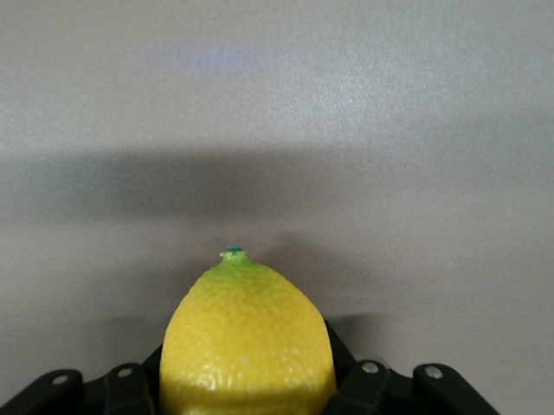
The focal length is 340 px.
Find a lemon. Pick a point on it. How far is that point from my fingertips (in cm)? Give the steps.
Where the fingertips would meet: pixel (257, 330), depth: about 16.4 cm
Lemon: pixel (247, 347), depth: about 9.7 cm
Forward = object depth - fingertip depth = 9.7 - 16.4 = -6.7 cm
Right of the fingertips: about 0.2 cm
Down from the fingertips: about -1.9 cm
Total distance = sqrt(forward^2 + right^2 + down^2) = sqrt((-6.7)^2 + 0.2^2 + (-1.9)^2) = 7.0 cm
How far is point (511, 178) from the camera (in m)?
0.140
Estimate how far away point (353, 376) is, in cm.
10.6
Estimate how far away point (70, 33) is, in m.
0.129
